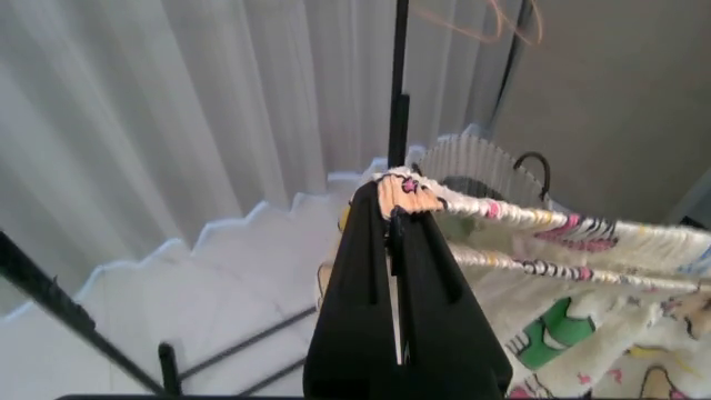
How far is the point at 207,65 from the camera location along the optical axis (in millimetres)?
1084

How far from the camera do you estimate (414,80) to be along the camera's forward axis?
5.013 feet

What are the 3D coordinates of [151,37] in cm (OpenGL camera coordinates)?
(-55.3, 45.5, -97.1)

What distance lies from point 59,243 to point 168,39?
2.549 ft

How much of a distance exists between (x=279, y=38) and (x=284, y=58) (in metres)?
0.066

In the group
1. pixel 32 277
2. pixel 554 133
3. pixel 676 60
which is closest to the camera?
pixel 32 277

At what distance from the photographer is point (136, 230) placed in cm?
129.3

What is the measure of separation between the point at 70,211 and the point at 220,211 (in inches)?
19.06

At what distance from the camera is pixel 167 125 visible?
1.149 meters

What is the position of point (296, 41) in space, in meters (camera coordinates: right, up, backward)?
(-0.188, 0.525, -1.162)

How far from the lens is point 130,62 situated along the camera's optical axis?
3.245 feet

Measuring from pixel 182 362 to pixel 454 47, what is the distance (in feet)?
5.128

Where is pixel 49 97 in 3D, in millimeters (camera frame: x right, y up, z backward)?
(-801, 280, -933)

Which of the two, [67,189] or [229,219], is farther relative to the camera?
[229,219]

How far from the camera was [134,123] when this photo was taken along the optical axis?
1.073 meters

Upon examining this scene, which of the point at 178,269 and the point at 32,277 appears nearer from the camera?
the point at 32,277

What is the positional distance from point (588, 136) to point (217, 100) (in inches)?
53.13

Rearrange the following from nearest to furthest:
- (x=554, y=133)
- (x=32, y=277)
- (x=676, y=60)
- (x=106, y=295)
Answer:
(x=32, y=277)
(x=676, y=60)
(x=106, y=295)
(x=554, y=133)

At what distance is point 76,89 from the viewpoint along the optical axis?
95.5 cm

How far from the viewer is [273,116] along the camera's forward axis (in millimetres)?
1272

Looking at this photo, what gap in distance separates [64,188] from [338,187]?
38.99 inches

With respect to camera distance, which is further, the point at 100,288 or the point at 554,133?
the point at 554,133

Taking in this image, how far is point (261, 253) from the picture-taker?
1390 mm
